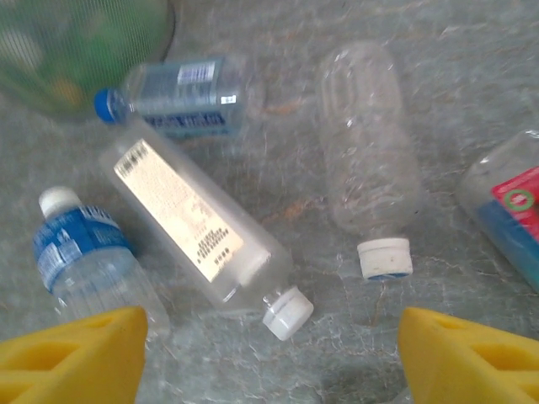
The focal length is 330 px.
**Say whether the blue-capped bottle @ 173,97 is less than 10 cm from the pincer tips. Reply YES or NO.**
NO

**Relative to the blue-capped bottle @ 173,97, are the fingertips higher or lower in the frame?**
lower

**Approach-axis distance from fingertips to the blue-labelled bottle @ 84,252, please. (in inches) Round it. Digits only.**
5

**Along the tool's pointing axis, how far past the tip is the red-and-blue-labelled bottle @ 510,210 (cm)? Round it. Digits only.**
9

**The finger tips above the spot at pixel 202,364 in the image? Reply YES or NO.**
YES

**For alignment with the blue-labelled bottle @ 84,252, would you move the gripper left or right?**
left

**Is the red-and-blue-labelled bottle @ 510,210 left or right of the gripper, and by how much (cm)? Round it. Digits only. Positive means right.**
13

